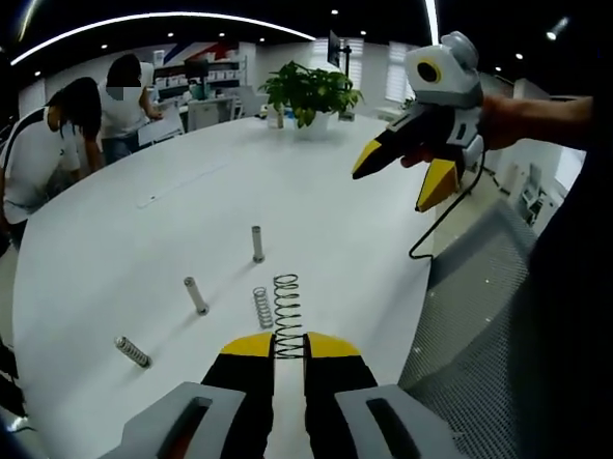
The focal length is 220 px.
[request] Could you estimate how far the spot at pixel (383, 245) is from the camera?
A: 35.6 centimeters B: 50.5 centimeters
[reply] A
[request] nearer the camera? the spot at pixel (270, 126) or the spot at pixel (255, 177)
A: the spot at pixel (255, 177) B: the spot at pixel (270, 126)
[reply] A
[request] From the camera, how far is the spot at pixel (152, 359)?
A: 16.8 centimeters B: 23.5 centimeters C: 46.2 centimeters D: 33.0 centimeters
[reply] A
